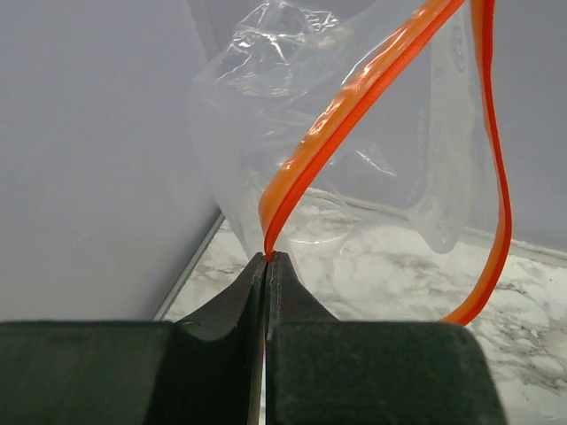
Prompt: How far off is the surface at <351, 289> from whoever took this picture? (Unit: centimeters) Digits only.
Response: 61.8

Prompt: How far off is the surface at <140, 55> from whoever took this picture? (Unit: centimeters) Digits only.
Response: 47.0

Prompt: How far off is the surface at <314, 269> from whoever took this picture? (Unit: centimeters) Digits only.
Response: 65.0

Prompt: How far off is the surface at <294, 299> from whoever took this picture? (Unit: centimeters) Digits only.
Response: 9.2

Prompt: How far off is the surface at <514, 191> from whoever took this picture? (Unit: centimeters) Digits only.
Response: 58.7

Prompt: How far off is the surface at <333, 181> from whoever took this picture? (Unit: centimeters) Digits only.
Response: 74.0

